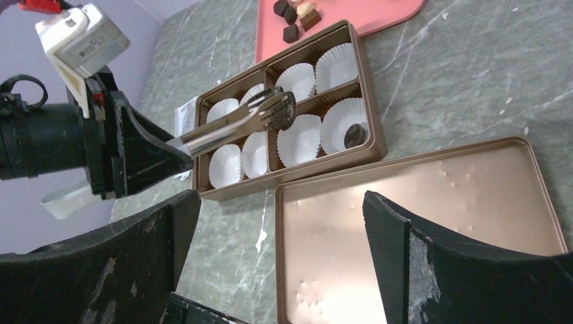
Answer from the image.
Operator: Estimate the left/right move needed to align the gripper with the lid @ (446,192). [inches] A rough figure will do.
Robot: 7 inches to the right
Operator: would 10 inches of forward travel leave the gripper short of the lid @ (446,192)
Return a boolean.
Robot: false
